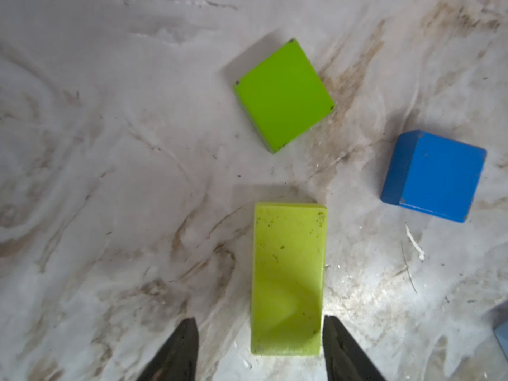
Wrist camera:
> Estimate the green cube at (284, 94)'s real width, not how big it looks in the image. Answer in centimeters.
The green cube at (284, 94): about 3 cm.
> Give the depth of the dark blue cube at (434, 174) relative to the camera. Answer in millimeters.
Roughly 98 mm from the viewpoint.
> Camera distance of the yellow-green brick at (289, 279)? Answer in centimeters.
About 10 cm from the camera.
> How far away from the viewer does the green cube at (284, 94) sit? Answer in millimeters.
About 93 mm from the camera.
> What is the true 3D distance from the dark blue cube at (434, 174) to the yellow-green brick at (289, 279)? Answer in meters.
0.07 m
